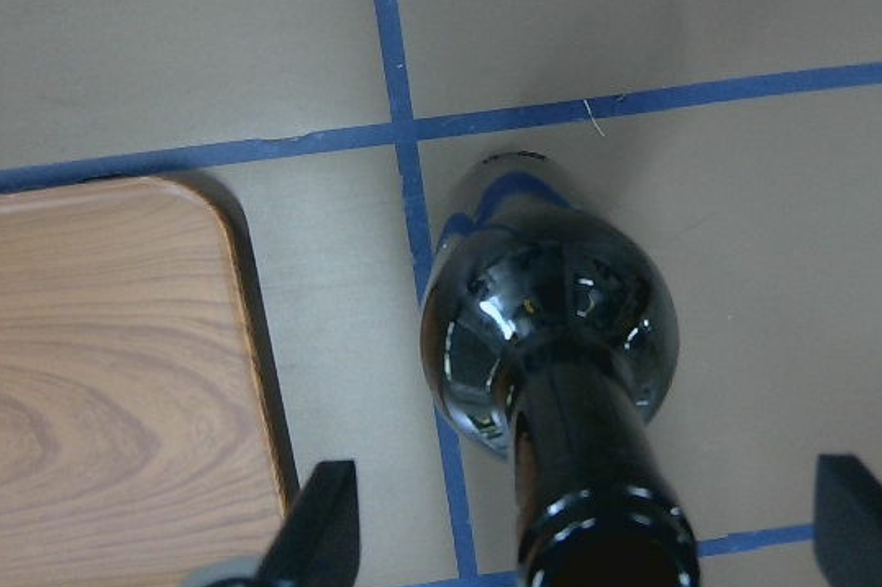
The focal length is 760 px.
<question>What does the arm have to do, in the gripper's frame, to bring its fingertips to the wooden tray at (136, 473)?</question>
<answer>201 mm left; 96 mm down; 201 mm forward</answer>
